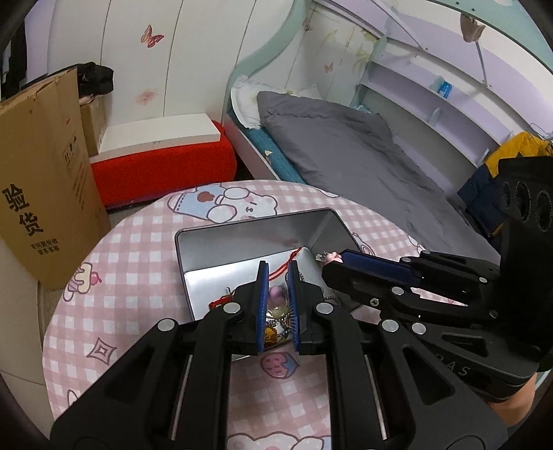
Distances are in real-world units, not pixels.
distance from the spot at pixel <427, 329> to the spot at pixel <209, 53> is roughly 1.32 metres
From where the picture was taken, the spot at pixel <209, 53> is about 0.89 metres away.
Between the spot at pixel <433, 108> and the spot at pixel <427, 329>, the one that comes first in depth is the spot at pixel <427, 329>.
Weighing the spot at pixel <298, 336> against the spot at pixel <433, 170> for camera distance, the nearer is the spot at pixel <298, 336>.
